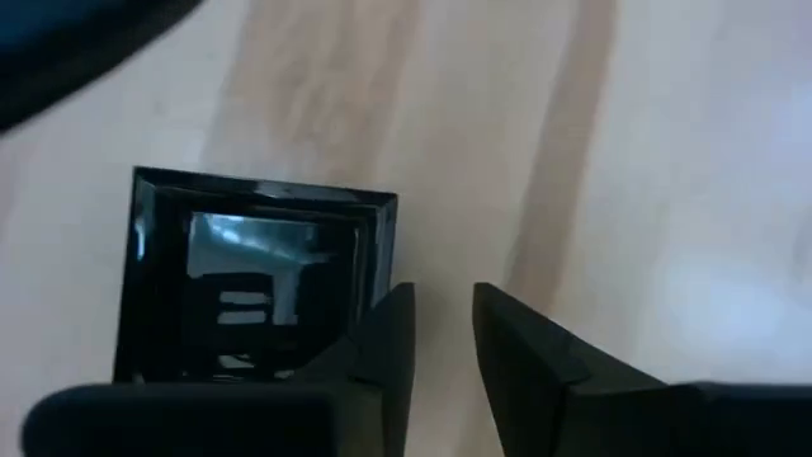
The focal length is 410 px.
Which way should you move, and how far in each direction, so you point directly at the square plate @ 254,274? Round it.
2in left, 1in up

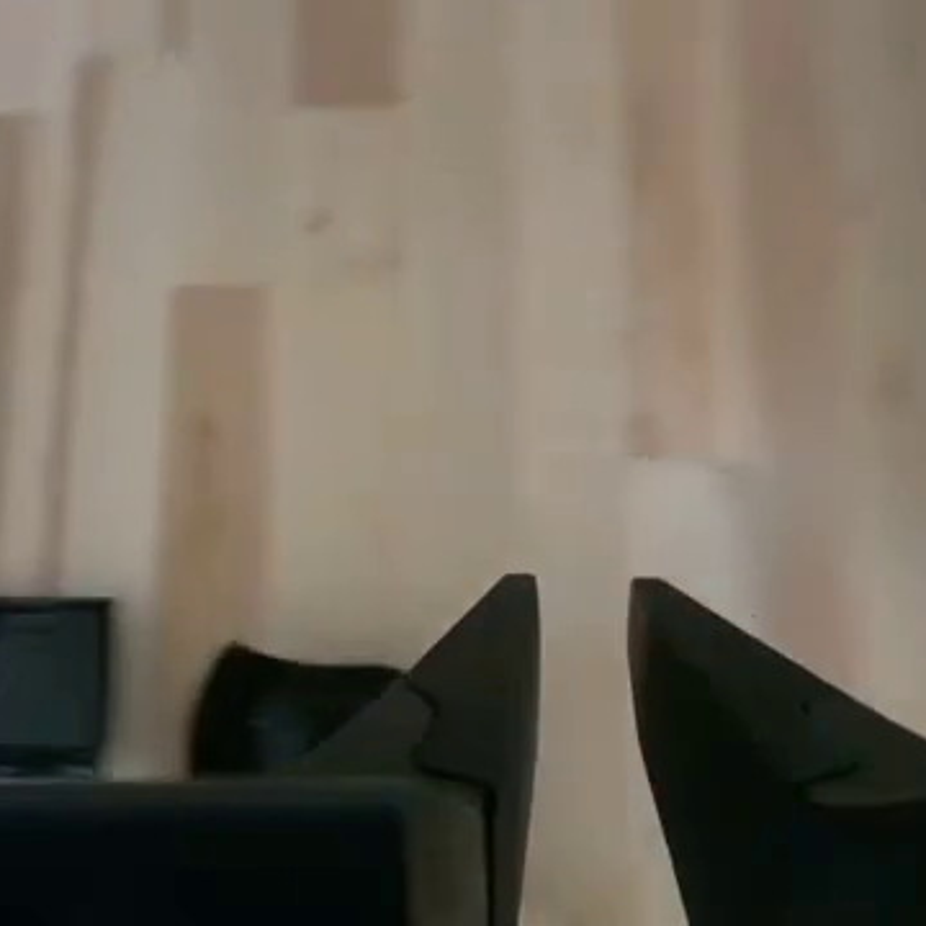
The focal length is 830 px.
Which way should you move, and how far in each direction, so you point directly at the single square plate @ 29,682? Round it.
7in left, 5in down

